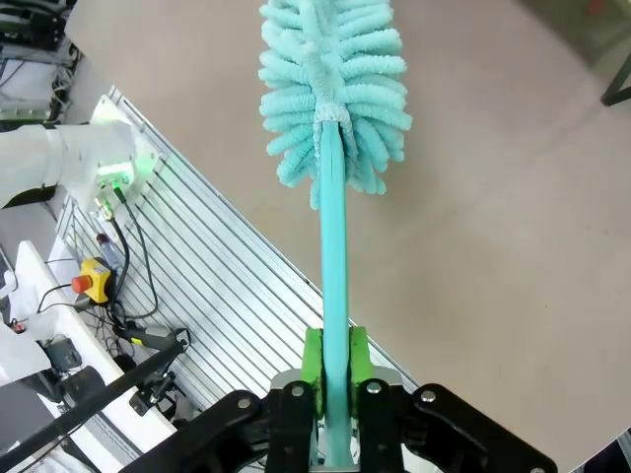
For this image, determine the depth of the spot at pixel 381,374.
10.8 centimetres

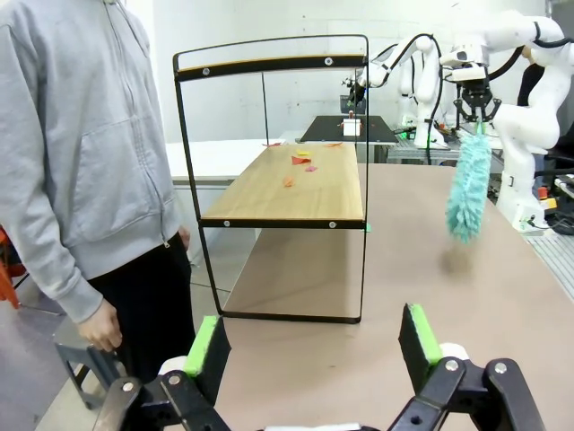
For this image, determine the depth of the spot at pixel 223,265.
208.2 centimetres

